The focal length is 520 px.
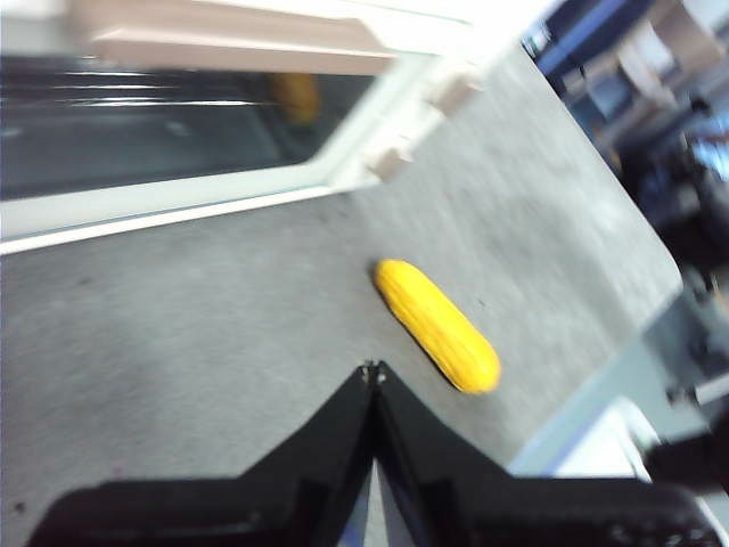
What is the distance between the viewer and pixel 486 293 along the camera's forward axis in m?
0.520

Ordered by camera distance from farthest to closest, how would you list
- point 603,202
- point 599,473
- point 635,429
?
point 603,202, point 635,429, point 599,473

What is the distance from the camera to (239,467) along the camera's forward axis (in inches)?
11.98

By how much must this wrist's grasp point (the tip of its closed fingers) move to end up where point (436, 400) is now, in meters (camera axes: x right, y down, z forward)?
(0.050, 0.072, 0.293)

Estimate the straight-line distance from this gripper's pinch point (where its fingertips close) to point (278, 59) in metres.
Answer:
0.135

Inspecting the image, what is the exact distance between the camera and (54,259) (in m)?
0.301

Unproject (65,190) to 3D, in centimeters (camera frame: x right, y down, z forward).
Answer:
(-16.0, -4.3, 27.1)

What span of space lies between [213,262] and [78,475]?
6.02 inches

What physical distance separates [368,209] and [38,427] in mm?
308

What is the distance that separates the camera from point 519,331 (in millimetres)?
522

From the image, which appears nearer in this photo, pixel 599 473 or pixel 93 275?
pixel 93 275

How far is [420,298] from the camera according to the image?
0.420 m

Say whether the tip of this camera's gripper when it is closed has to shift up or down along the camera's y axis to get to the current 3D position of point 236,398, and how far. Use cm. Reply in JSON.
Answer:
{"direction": "down", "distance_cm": 4.8}

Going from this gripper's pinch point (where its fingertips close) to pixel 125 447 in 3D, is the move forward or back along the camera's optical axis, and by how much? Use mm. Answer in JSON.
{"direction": "forward", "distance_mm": 153}

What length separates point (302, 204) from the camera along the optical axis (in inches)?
17.17

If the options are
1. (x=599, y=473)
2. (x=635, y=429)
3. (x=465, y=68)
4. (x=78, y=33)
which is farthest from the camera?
(x=635, y=429)

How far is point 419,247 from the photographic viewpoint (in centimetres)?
49.6

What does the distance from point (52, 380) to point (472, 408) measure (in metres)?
0.303

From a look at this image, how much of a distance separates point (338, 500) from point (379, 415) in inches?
1.08

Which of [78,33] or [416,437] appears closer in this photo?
[416,437]

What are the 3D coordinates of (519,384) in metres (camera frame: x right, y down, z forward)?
(0.136, 0.103, 0.482)

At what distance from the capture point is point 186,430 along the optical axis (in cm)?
29.7

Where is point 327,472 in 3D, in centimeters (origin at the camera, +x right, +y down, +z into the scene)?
(-0.7, 3.0, 8.0)

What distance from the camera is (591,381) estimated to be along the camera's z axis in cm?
55.3

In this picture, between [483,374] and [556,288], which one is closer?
[483,374]

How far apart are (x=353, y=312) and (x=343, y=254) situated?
54 millimetres

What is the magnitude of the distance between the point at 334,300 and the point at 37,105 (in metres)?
0.233
